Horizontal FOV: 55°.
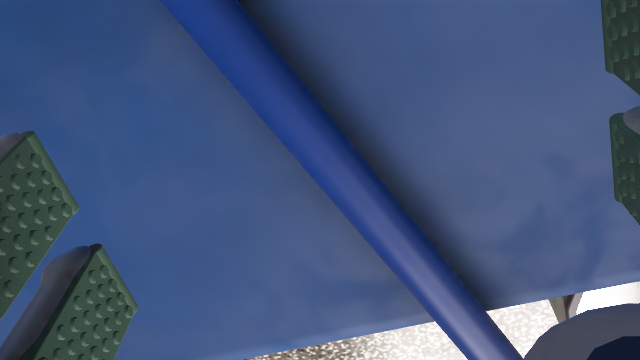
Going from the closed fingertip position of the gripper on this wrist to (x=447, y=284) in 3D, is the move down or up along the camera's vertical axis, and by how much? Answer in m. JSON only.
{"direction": "down", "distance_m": 0.037}

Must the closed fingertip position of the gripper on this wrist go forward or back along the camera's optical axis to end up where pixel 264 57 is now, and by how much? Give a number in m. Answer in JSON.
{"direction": "forward", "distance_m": 0.030}

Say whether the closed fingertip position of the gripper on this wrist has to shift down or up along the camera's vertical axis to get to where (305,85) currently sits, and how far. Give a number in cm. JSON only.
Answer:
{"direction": "up", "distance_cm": 2.2}

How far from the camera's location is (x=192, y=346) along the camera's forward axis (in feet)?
0.757

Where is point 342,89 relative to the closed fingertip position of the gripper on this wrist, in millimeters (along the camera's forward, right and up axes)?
(48, 4, 23)

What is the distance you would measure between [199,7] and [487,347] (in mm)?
142

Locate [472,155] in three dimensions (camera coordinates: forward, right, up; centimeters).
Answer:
(18.6, 4.6, 0.7)

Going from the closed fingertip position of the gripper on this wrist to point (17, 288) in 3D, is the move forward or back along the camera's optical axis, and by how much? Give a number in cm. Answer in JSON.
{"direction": "back", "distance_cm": 1.8}

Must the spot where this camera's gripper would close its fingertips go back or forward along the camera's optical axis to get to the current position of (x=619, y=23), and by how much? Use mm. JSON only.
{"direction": "back", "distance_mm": 25}

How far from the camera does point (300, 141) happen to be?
16.8cm

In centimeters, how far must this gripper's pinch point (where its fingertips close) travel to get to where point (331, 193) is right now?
4.9

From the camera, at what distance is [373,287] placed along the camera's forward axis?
21.4 centimetres

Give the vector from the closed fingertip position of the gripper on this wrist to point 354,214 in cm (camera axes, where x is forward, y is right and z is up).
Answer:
(5.1, 0.8, -1.4)

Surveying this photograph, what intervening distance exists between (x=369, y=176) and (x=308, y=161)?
19 millimetres

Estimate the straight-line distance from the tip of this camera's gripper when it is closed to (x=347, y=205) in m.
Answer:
0.051

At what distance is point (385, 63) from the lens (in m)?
0.172

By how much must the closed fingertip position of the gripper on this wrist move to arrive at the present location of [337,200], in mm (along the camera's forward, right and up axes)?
(50, 3, -10)

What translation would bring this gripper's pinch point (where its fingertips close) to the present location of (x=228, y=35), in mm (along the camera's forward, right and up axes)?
(25, -25, 33)

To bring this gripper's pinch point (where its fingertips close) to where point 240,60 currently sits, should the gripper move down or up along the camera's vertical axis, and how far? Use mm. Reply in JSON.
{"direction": "up", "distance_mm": 27}
